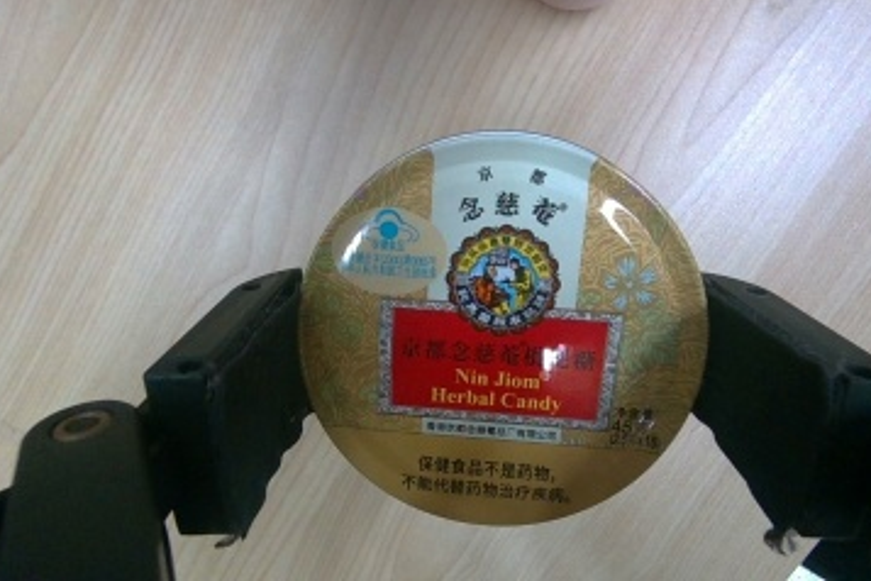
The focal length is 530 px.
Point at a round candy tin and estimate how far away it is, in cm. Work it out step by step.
Position in the image: (506, 330)
Edge pixels: (301, 328), (706, 328)
Span in pixels = 706 - 301 = 405 px
Actual span ≈ 6.6 cm
Distance from the camera = focal length · actual span / span in pixels = 530 · 6.6 / 405 = 8.6 cm
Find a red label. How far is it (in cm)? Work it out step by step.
Position in the image: (516, 374)
Edge pixels: (391, 358), (600, 370)
Span in pixels = √((600 - 391)² + (370 - 358)²) = 209 px
Actual span ≈ 3.4 cm
Distance from the camera = focal length · actual span / span in pixels = 530 · 3.4 / 209 = 8.6 cm
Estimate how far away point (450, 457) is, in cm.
9.1
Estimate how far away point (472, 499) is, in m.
0.092
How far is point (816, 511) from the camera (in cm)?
6.9
